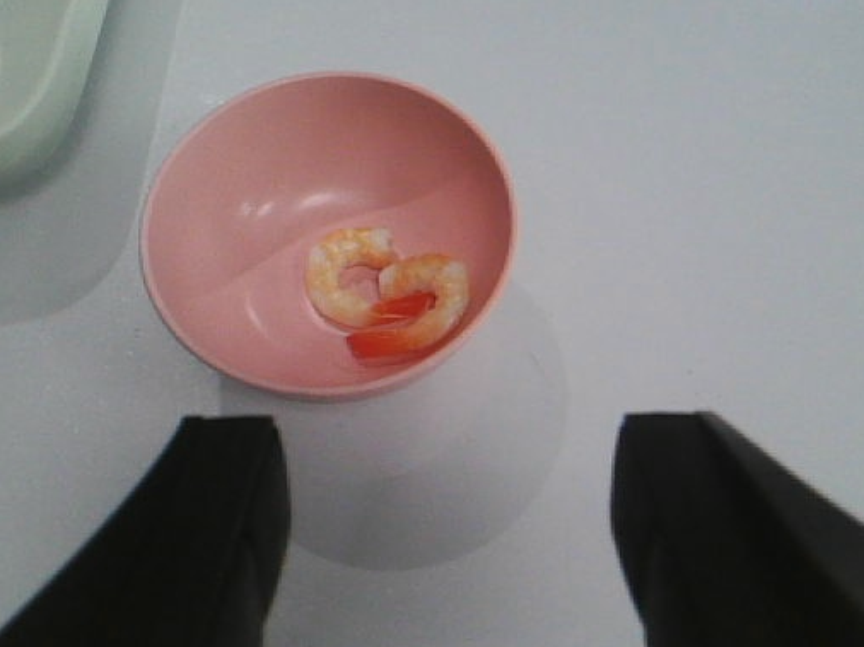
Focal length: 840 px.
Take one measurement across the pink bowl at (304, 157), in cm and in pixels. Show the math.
Real span ≈ 13.3 cm
Edges: (142, 236), (514, 236)
Apparent span = 514 − 142 = 372 px
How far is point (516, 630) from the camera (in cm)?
29.5
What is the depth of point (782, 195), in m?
0.381
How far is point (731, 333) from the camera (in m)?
0.348
